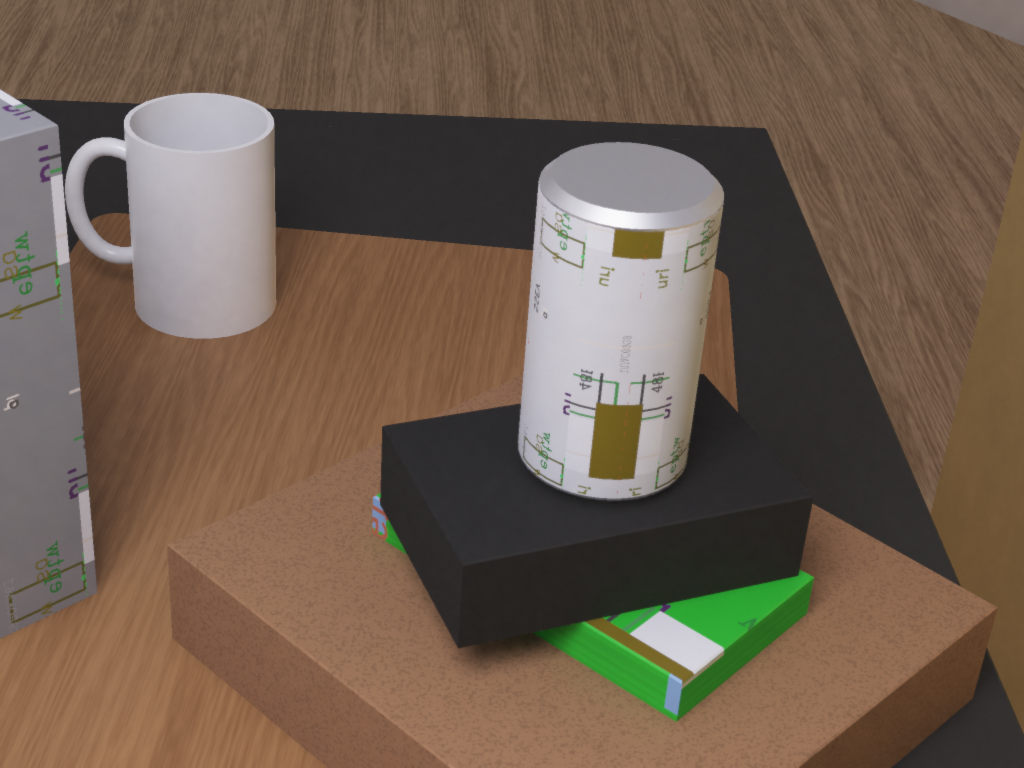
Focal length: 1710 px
Would you say the surface at (134, 118) sits under 500 mm away from the camera?
A) Yes
B) No
B)
Would you say the mug at (192, 212) sits under 450 mm away from the camera?
A) Yes
B) No
B)
Would you say the surface at (790, 629) sits under 1100 mm away from the camera?
A) No
B) Yes
B)
Would you say the surface at (373, 609) sits under 270 mm away from the camera?
A) No
B) Yes
A)
Would you say the surface at (916, 78) sits under 1000 mm away from the camera?
A) No
B) Yes
A)
Would you say the box at (577, 549) sits under 910 mm away from the camera?
A) No
B) Yes
B)
distance camera the can at (617, 318)
A) 298 mm
B) 148 mm
C) 601 mm
C)
